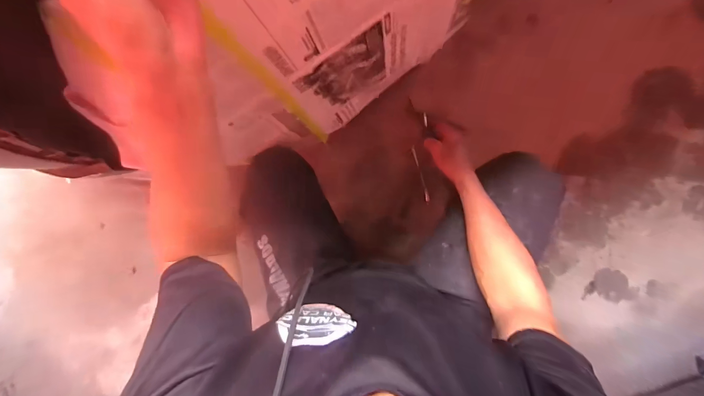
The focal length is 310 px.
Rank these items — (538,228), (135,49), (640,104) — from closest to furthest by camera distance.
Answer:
(135,49), (538,228), (640,104)

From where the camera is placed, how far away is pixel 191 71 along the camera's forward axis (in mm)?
243

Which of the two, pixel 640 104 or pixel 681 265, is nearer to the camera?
pixel 640 104

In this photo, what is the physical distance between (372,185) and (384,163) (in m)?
0.077

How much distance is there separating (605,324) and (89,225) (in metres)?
1.534

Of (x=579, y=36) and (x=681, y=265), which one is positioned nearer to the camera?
(x=681, y=265)

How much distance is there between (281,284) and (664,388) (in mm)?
835

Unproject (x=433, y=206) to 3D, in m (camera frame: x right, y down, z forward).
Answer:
(0.223, 0.022, 0.858)

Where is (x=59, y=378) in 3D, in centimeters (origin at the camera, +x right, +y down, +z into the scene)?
(-97.0, 60.1, 103.8)

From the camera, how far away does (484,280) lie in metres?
0.490

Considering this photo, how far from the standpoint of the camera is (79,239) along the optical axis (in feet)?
3.352

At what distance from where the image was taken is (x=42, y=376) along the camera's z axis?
103.5cm

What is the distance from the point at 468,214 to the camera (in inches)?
21.33

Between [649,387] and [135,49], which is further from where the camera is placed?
[649,387]

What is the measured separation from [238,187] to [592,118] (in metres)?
0.988

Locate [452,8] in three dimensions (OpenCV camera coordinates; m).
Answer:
(0.184, -0.346, 0.571)

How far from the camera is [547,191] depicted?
572 millimetres

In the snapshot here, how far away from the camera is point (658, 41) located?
78.1cm

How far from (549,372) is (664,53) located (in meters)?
0.897

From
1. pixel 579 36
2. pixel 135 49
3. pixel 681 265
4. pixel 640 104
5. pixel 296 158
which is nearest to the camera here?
pixel 135 49

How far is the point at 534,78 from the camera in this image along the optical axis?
3.616ft

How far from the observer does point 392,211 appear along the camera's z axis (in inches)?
36.66

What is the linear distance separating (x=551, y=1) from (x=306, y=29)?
1026mm
